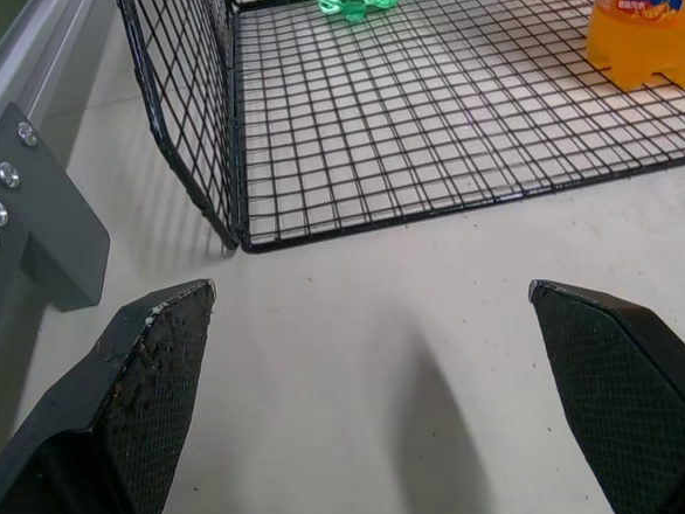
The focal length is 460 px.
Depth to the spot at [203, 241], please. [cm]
19 cm
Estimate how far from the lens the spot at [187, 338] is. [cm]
9 cm
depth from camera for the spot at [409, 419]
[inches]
5 in
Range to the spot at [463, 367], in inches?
5 in
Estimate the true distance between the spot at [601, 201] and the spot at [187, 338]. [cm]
16 cm
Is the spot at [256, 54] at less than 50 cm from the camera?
yes
